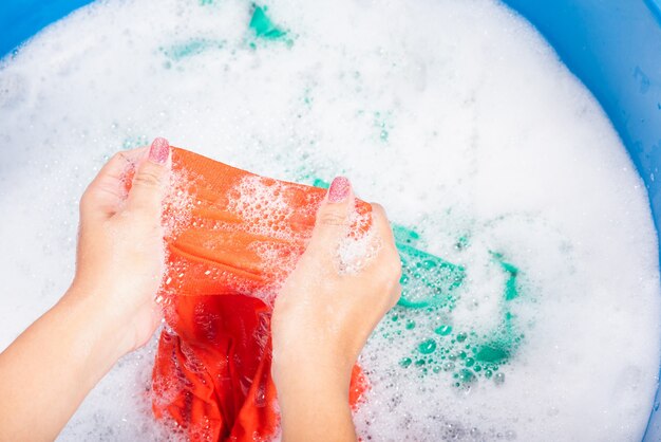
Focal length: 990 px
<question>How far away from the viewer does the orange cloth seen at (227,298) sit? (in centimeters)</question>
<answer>~82.8 cm.</answer>
